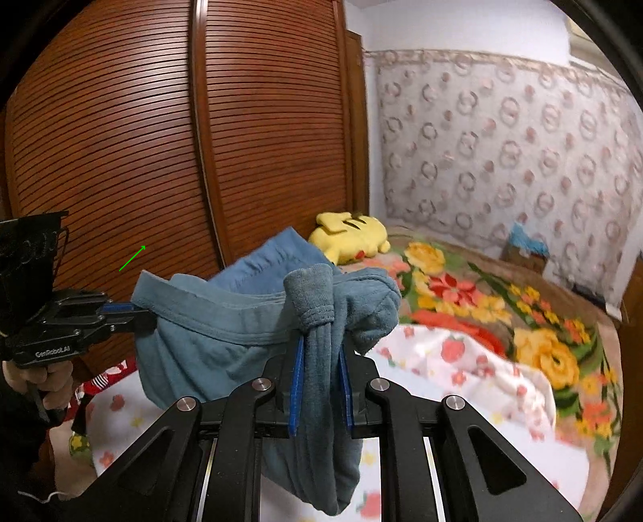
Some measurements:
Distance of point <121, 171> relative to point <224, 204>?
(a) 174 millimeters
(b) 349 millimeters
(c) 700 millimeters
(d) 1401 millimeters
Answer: (b) 349 millimeters
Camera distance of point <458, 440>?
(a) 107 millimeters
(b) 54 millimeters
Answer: (b) 54 millimeters
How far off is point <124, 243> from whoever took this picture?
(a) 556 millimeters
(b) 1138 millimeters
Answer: (a) 556 millimeters
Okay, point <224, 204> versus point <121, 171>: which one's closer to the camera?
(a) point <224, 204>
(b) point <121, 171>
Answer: (b) point <121, 171>
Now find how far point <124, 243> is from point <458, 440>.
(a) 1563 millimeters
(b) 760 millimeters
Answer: (b) 760 millimeters
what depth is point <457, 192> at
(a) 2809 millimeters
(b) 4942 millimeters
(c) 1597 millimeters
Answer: (c) 1597 millimeters
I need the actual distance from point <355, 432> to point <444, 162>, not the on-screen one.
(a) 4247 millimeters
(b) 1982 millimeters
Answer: (b) 1982 millimeters
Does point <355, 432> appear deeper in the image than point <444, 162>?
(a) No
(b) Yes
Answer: (a) No
